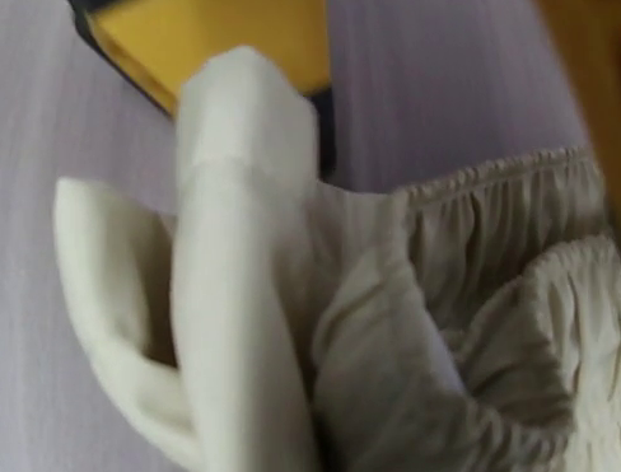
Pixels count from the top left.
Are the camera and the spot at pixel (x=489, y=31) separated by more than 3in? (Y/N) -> Y
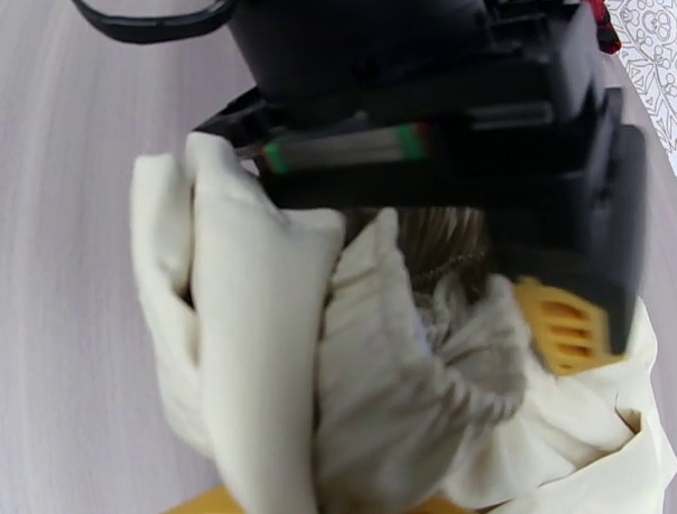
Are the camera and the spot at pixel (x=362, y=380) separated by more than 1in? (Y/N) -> Y
